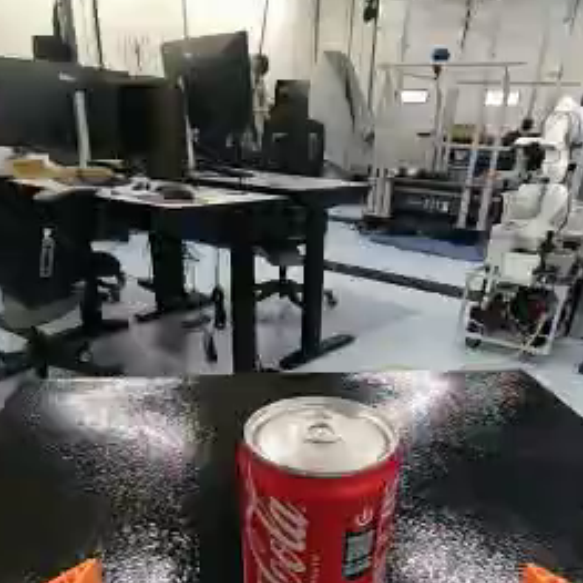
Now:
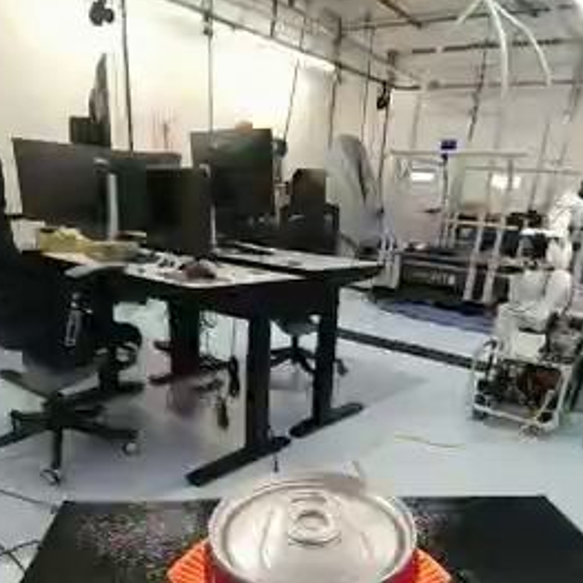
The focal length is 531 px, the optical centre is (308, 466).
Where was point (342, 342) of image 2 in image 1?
[331, 274]
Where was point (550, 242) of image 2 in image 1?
[546, 152]
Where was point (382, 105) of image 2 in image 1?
[370, 16]
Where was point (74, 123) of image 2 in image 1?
[37, 42]
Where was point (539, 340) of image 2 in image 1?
[533, 261]
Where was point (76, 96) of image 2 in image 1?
[39, 14]
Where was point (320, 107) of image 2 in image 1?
[303, 20]
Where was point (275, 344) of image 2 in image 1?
[261, 277]
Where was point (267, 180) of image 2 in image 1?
[243, 92]
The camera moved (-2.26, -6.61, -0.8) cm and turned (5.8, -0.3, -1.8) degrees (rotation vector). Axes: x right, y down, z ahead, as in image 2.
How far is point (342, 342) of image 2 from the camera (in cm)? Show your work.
Match in image 1: (331, 274)
Lens distortion: small
With the camera's turn undone = (331, 274) rotated by (-5.8, 0.3, 1.8) degrees = (338, 334)
Disparity in y = 334 - 342 = -8 px, too small to triangulate
Depth ~ 446.9 cm
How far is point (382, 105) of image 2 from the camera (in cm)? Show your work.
Match in image 1: (370, 16)
Lens distortion: too large to triangulate
Depth ~ 648.7 cm
